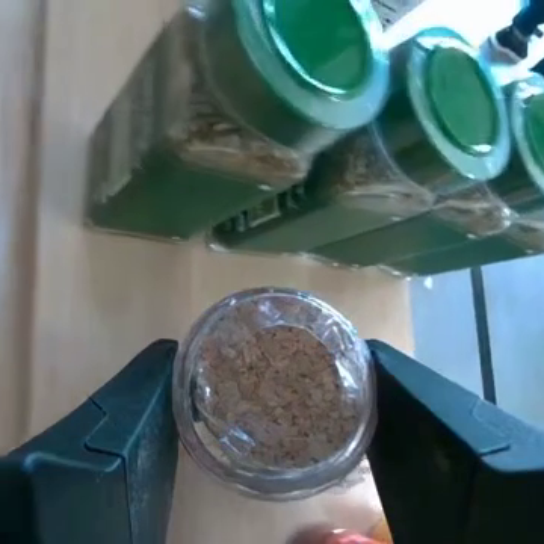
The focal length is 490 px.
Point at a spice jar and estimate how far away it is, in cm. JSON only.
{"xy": [271, 369], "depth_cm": 8.5}
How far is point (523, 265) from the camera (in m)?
1.967
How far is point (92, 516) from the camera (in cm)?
5.1
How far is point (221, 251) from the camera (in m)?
0.205
